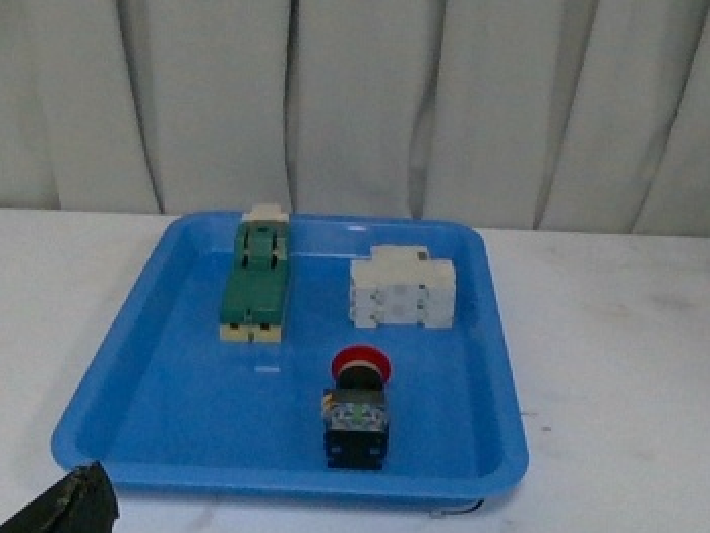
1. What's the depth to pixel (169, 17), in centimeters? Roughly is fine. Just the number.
64
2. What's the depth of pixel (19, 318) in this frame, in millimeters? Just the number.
603
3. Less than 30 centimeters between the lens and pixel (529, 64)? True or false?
False.
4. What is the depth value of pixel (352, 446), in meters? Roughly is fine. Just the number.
0.46
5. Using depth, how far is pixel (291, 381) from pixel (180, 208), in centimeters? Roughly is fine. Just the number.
26
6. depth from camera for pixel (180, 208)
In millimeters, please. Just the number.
742
